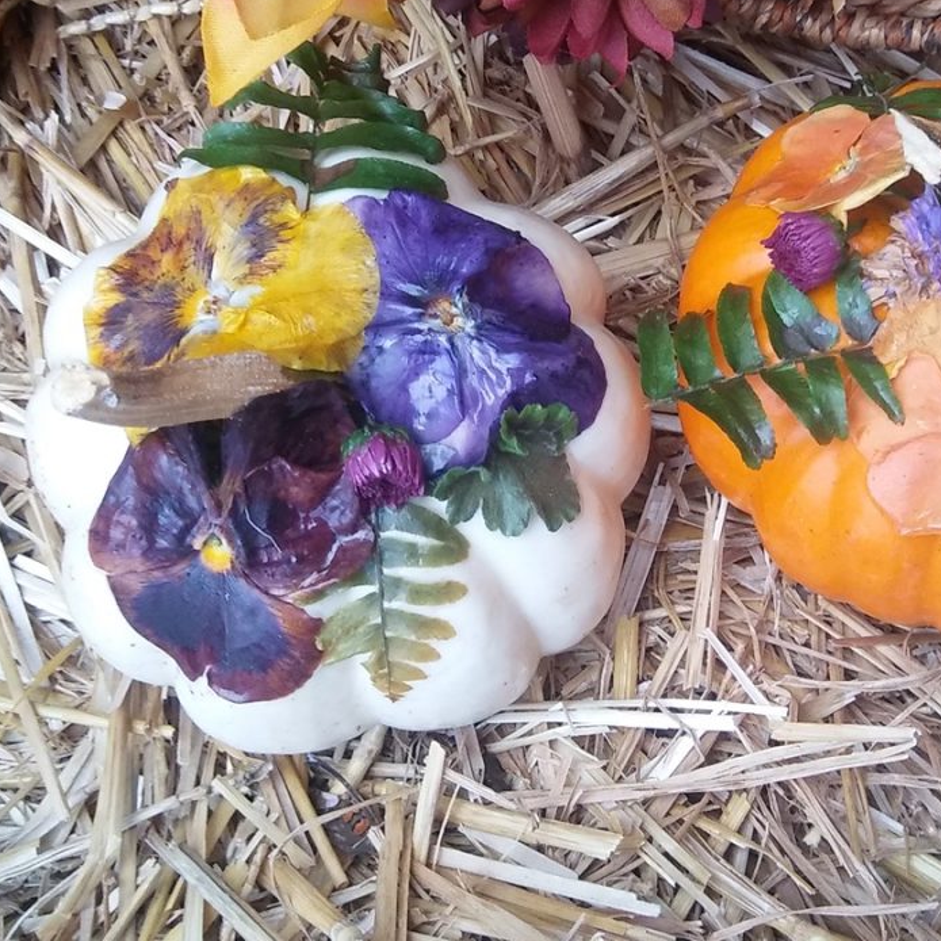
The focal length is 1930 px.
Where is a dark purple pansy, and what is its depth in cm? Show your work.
Pixel: (234, 538)
Opposite edges: (184, 670), (298, 385)
Size in pixels = √((298 - 184)² + (670 - 385)²) = 307 px
True size ≈ 4.5 cm
Depth = focal length · true size / size in pixels = 1930 · 4.5 / 307 = 28.3 cm
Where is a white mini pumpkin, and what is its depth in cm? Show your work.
Pixel: (405, 555)
Opposite edges: (60, 523), (622, 543)
Size in pixels = √((622 - 60)² + (543 - 523)²) = 562 px
True size ≈ 8.7 cm
Depth = focal length · true size / size in pixels = 1930 · 8.7 / 562 = 29.9 cm
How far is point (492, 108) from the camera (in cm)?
36.7
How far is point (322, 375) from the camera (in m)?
0.28
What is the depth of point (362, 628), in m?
0.28
